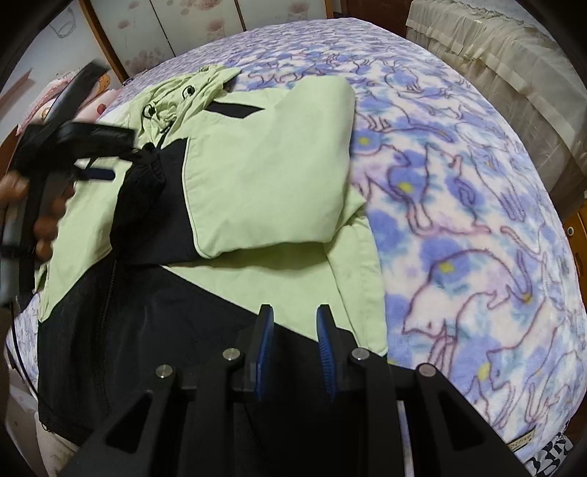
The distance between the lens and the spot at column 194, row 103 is 292 mm.
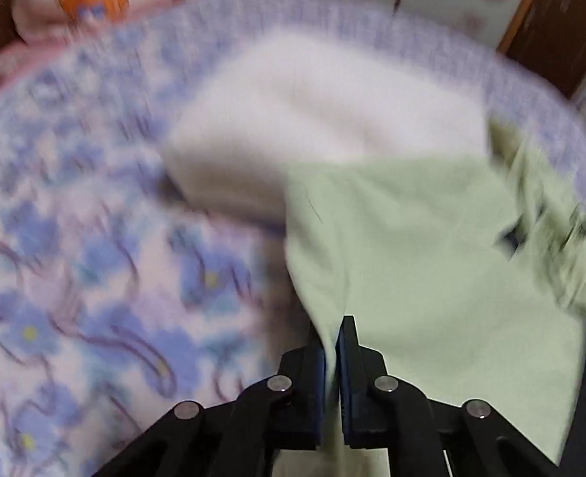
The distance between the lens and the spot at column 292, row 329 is 168 mm.
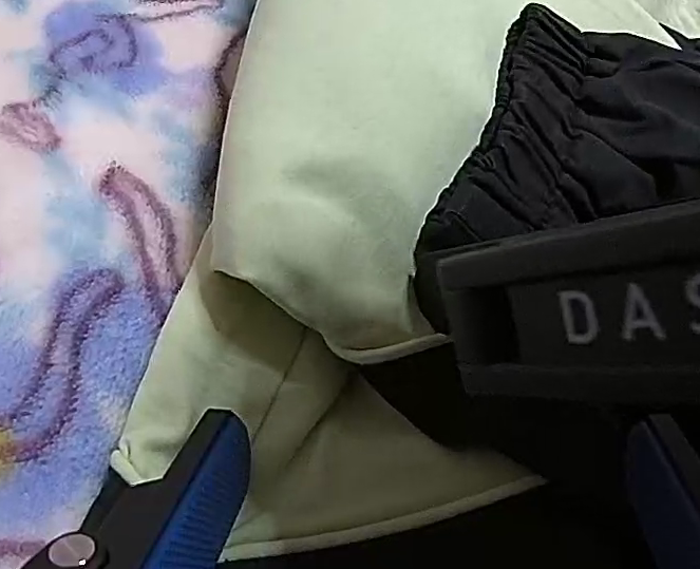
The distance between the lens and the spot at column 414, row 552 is 109 mm.
